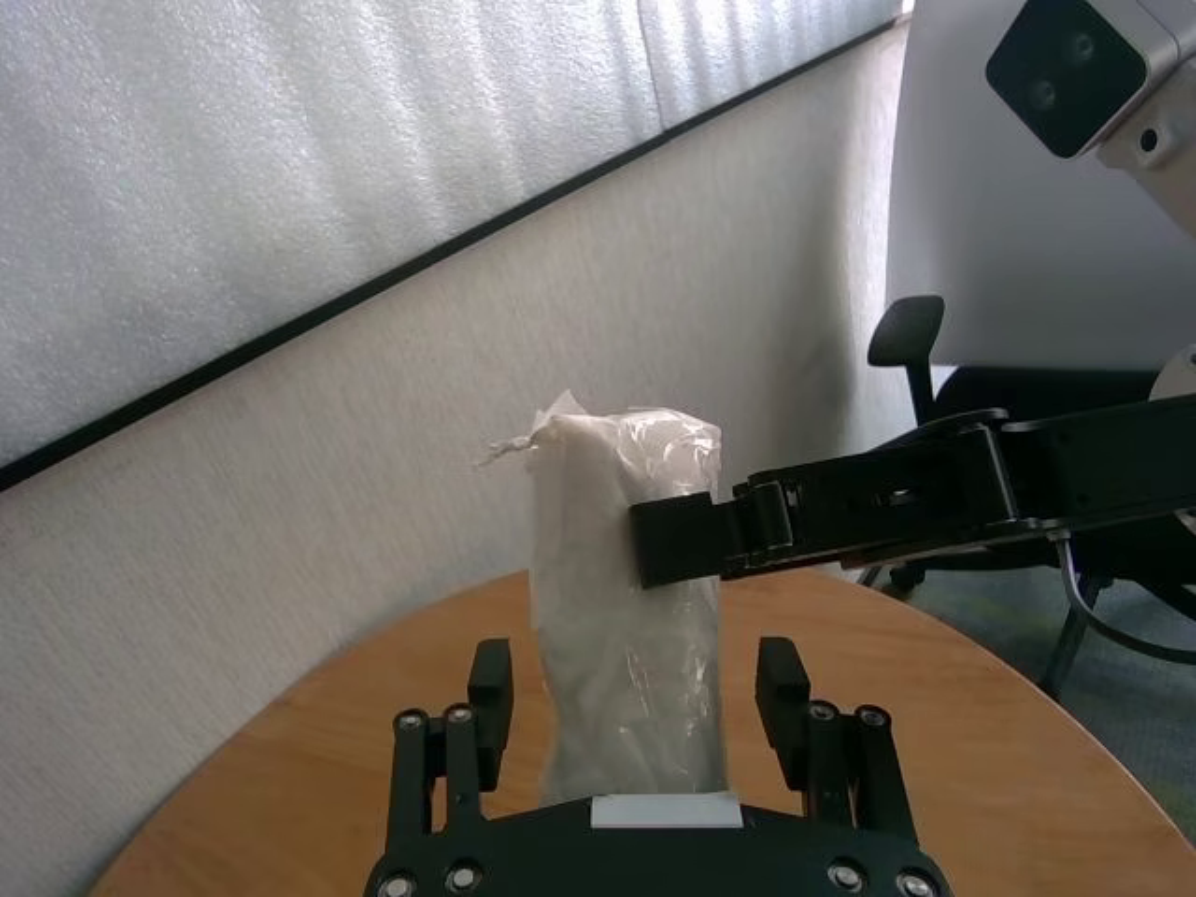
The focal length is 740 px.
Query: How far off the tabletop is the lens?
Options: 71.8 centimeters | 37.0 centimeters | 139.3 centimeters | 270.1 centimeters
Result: 37.0 centimeters
